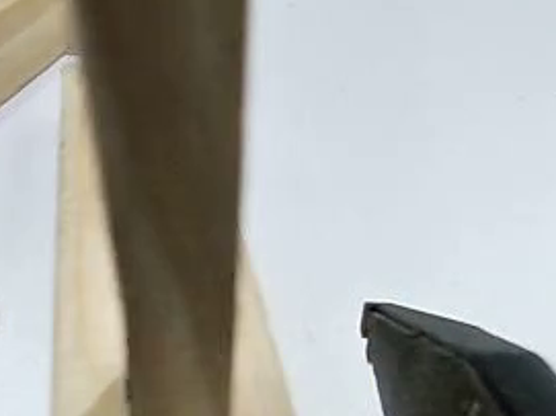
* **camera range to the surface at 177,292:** 6.3 cm.
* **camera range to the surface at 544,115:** 26.6 cm.
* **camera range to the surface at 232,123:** 6.4 cm.
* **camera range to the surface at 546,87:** 28.5 cm.
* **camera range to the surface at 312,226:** 18.9 cm.
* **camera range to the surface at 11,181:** 18.3 cm.
